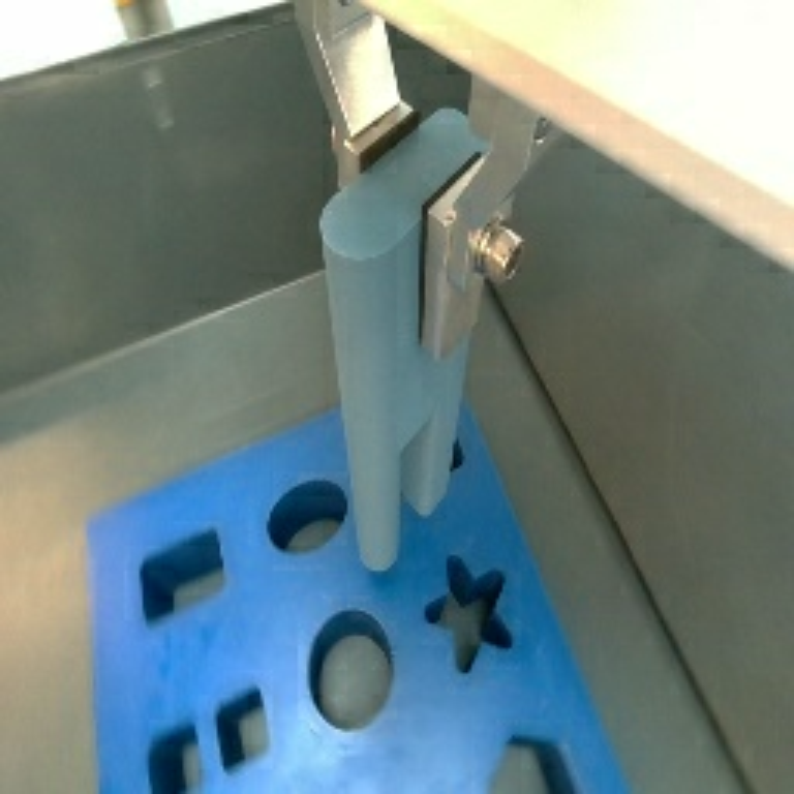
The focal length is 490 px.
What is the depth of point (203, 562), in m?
0.291
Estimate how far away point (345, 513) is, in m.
0.299
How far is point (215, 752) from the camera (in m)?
0.228
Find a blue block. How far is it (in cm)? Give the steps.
Position in the image: (172, 680)
Opposite edges: (94, 603), (547, 603)
Apparent span = 547 − 94 = 453 px
Real span ≈ 24.1 cm
Distance from the camera = focal length × real span ÷ apparent span = 490 × 24.1 ÷ 453 = 26.1 cm
